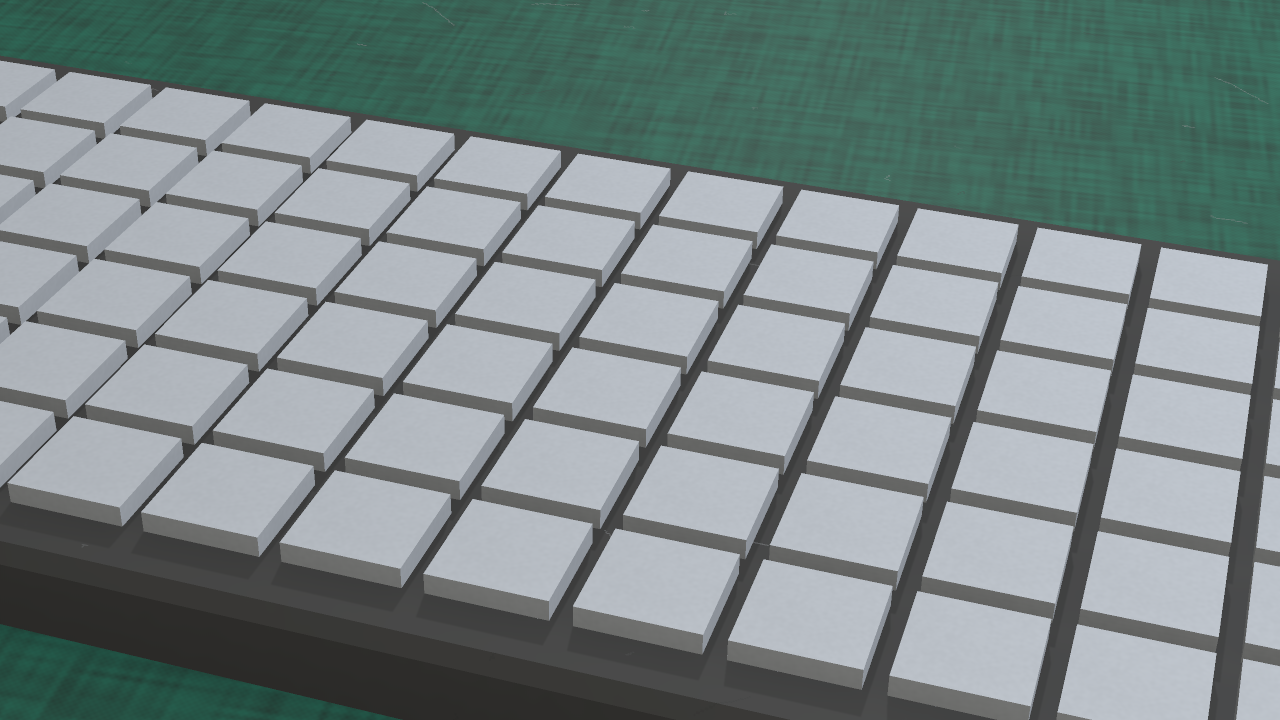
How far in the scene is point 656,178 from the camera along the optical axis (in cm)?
33.7

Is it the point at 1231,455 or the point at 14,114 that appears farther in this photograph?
the point at 14,114

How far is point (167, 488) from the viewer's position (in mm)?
264

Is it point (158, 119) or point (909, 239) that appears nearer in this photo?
point (909, 239)

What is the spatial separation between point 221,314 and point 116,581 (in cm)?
5.6

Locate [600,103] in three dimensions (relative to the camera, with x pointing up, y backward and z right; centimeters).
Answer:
(4.9, -40.0, -0.8)

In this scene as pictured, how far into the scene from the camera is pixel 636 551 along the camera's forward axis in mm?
255

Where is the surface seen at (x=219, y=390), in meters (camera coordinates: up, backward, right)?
(-0.004, -0.283, -0.057)

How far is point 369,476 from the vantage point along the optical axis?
0.888 feet

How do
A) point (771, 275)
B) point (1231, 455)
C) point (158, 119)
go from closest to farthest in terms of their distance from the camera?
1. point (1231, 455)
2. point (771, 275)
3. point (158, 119)

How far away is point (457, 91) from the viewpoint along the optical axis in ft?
1.323

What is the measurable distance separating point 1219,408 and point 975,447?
36mm

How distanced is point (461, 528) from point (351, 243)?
0.245 ft

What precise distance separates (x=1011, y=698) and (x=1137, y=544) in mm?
35

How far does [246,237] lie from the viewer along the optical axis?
1.065 ft

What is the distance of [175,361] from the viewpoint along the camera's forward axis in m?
0.289

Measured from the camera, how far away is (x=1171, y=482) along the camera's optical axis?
0.881ft

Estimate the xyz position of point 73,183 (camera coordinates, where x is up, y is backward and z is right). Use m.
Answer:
(0.028, -0.335, -0.091)

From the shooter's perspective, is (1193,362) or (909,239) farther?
(909,239)

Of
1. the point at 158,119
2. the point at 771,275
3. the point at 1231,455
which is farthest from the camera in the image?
the point at 158,119

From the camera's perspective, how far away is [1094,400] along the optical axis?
0.284m

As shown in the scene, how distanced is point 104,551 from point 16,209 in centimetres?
9.3

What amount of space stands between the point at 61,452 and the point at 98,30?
0.582 feet
